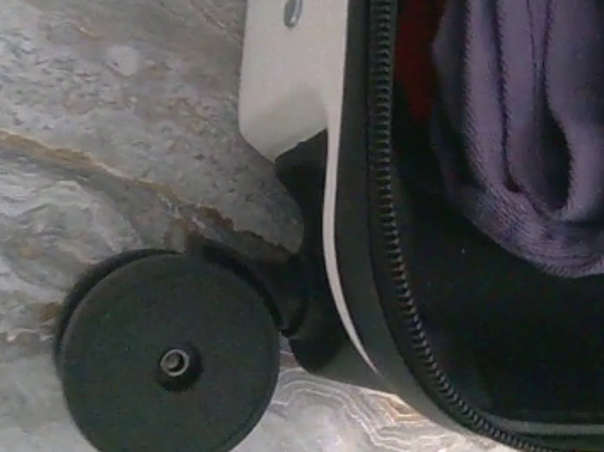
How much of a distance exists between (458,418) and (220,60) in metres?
0.15

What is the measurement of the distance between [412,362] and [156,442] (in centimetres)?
7.6

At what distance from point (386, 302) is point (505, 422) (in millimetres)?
43

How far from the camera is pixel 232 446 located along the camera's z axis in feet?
0.59

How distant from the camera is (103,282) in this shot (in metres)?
0.17

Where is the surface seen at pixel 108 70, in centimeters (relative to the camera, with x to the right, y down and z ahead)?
(-6.2, -5.0, 21.9)

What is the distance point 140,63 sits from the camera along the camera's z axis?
0.22 m

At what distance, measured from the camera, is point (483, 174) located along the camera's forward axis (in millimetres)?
190

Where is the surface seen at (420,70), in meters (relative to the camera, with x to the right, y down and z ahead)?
(0.035, -0.046, 0.199)

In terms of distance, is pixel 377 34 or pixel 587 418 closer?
pixel 377 34

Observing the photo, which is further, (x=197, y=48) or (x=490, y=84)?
(x=197, y=48)

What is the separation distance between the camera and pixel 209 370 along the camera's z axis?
17.7 centimetres

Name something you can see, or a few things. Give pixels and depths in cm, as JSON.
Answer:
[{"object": "black wheel", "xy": [171, 364], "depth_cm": 18.1}, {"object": "white shell", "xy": [301, 5], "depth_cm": 18.6}]

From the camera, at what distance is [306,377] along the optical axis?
0.782 ft

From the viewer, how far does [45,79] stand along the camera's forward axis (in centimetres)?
20.9

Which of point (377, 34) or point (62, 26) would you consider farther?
point (62, 26)

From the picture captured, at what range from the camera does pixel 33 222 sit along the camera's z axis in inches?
7.99

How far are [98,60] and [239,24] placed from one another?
0.05 meters
